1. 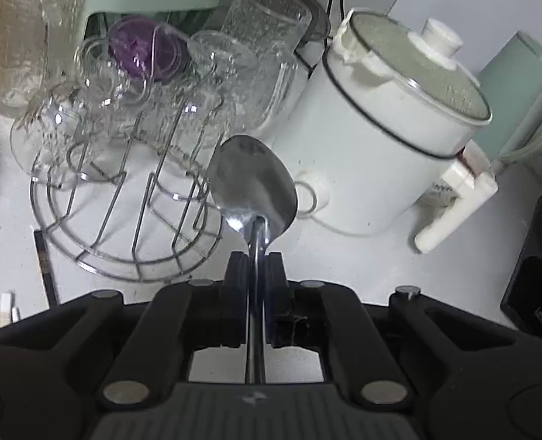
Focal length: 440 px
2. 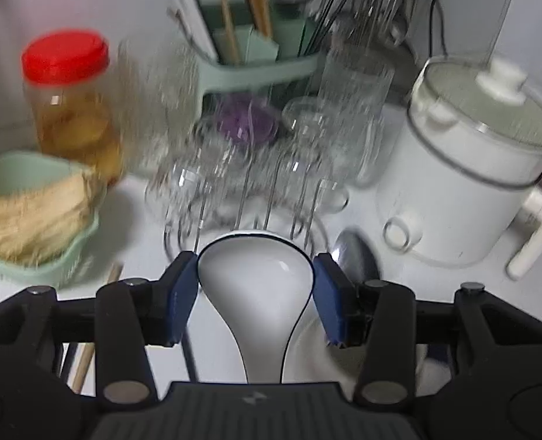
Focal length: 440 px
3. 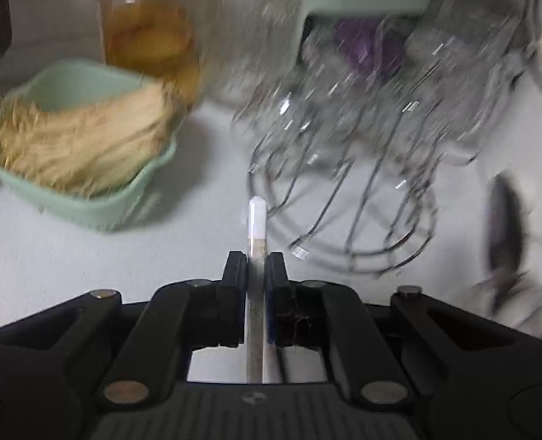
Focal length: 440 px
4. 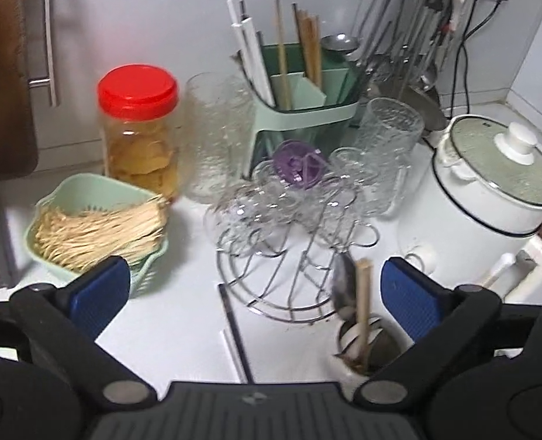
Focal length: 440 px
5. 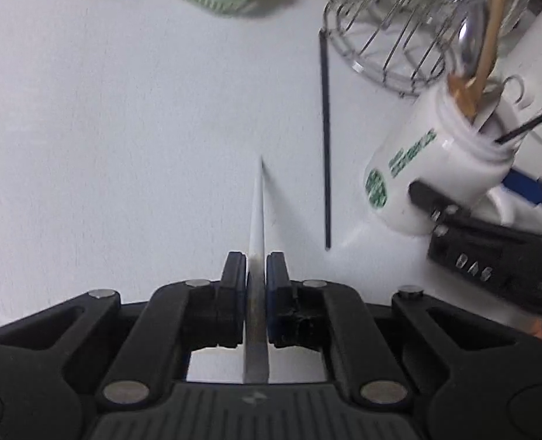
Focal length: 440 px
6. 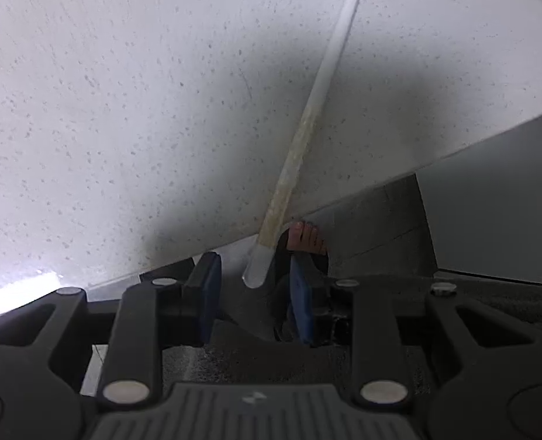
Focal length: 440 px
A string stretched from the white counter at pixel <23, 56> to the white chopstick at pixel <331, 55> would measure 0.128 metres.
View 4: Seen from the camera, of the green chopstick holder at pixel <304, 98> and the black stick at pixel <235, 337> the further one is the green chopstick holder.
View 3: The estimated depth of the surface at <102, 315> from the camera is 0.084 metres.
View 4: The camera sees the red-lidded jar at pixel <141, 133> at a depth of 0.451 metres.
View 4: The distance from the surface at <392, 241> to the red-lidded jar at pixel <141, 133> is 0.357 metres.
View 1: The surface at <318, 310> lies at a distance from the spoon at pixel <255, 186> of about 0.078 metres.
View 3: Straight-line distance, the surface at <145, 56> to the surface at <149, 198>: 0.118 metres.
